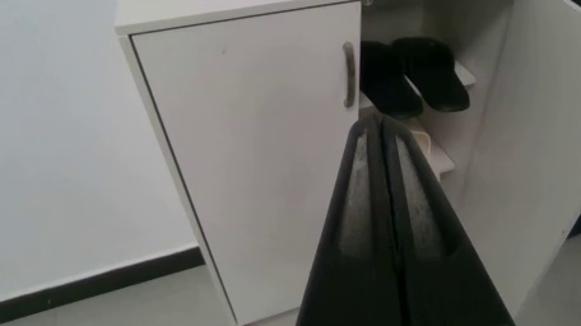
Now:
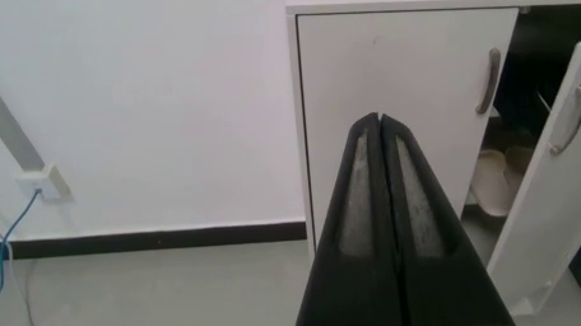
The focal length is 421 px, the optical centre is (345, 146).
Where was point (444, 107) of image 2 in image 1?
[311, 107]
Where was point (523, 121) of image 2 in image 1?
[397, 107]
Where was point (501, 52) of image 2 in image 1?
[354, 45]
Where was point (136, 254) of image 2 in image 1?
[25, 319]
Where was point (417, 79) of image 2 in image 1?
[277, 83]
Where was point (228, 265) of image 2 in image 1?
[136, 307]
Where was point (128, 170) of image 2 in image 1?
out of view
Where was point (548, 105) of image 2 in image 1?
[416, 87]
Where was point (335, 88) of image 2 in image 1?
[192, 105]
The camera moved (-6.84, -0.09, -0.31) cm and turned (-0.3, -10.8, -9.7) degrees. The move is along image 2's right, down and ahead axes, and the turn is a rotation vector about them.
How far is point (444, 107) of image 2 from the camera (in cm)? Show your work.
Same point in image 1: (311, 107)
Lens distortion: small
With the camera's turn undone = (311, 107) rotated by (0.3, 10.8, 9.7) degrees = (398, 106)
Shift in x = 398 - 444 = -46 px
Pixels from centre = 398 - 345 = 53 px
Depth = (focal length * move right - pixels from centre * move ahead) / shift = (421 * (-6.84) - 53 * (-0.31)) / (-46) = (-2879.64 - (-16.43)) / (-46) = -2863.21 / (-46) = 62.2 cm
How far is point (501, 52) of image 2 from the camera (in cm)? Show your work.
Same point in image 1: (354, 45)
Lens distortion: small
With the camera's turn undone = (354, 45) rotated by (0.3, 10.8, 9.7) degrees = (452, 50)
Shift in x = 452 - 501 = -49 px
Pixels from centre = 452 - 345 = 107 px
Depth = (focal length * move right - pixels from centre * move ahead) / shift = (421 * (-6.84) - 107 * (-0.31)) / (-49) = (-2879.64 - (-33.17)) / (-49) = -2846.47 / (-49) = 58.1 cm
